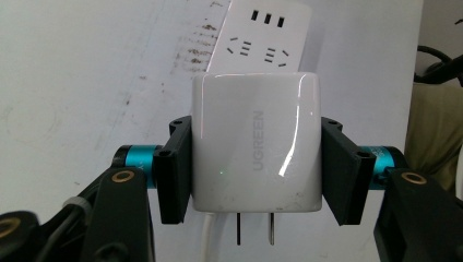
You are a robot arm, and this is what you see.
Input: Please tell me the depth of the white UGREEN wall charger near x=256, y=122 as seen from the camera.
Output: ~3.6 in
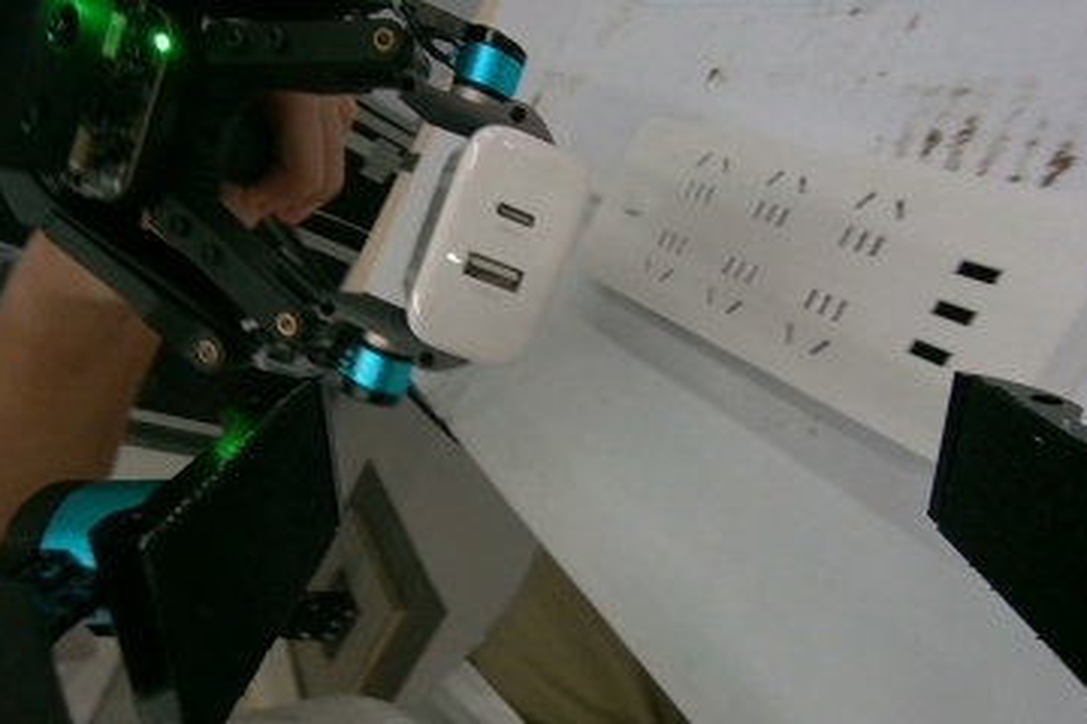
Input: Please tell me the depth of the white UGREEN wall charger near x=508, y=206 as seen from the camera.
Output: ~5.2 in
